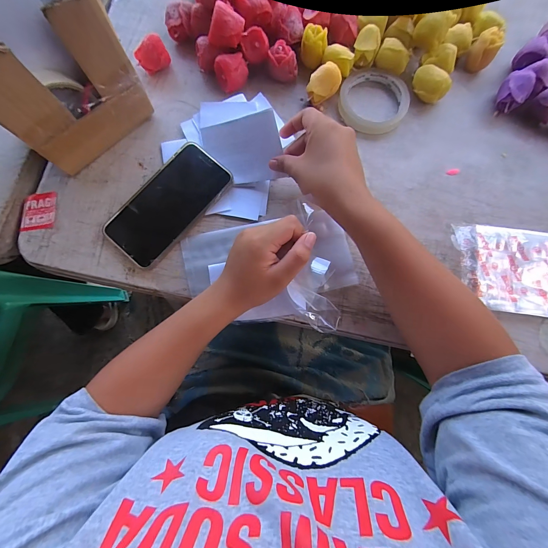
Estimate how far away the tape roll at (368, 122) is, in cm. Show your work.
Edges: (337, 102), (410, 102)
Real size ≈ 9.8 cm
Apparent size = 410 − 337 = 73 px
Focal length ≈ 280 px
Distance = focal length × real size / apparent size = 280 × 9.8 / 73 = 37.6 cm
